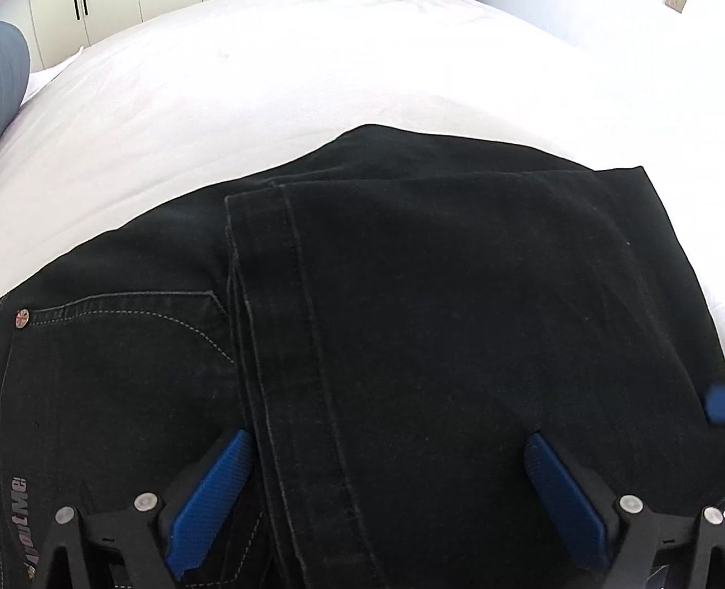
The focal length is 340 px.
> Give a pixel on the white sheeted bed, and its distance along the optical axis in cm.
x=277, y=87, 27.9 centimeters
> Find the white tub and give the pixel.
I'd need a view that shows the white tub, and this one doesn't.
